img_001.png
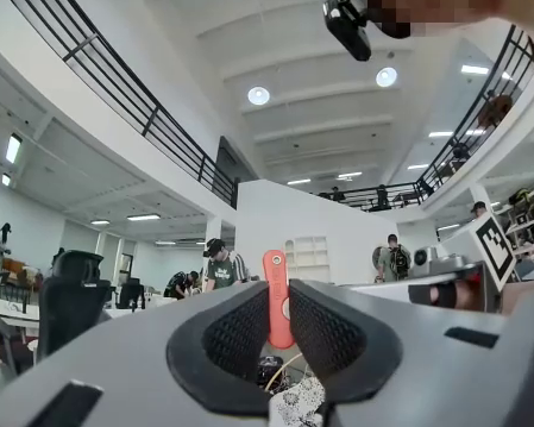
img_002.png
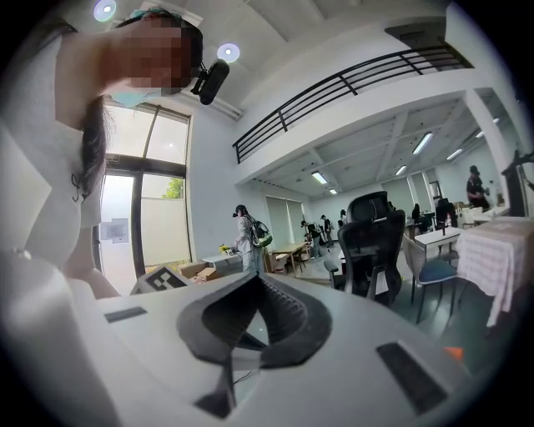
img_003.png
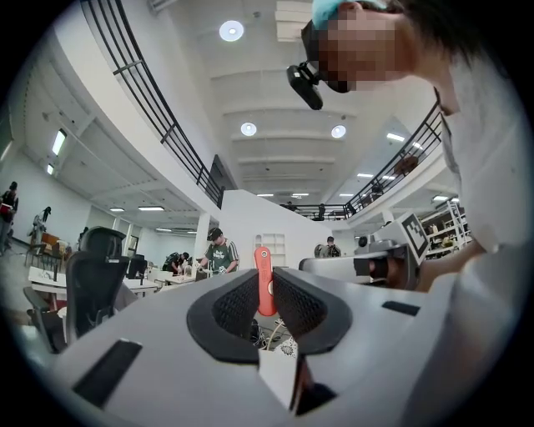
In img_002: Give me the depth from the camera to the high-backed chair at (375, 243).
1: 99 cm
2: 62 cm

2

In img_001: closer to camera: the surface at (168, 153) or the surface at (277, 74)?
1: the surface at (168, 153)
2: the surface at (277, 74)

1

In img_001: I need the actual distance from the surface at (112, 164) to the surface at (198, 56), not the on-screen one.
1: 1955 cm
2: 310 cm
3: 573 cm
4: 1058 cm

2

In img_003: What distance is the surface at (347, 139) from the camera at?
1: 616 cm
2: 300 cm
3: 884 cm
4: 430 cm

4

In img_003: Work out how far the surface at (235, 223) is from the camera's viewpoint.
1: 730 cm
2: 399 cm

2

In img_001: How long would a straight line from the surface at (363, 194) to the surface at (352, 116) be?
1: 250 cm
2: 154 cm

1

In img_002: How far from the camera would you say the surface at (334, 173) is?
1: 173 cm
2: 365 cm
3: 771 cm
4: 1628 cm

2

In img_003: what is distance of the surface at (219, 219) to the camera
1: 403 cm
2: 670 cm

1

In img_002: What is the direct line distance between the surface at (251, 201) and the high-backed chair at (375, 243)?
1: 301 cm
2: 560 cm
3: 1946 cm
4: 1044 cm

1

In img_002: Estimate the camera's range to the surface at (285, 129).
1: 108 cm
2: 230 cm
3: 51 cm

2

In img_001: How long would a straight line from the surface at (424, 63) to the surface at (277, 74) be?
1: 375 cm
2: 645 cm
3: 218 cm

1

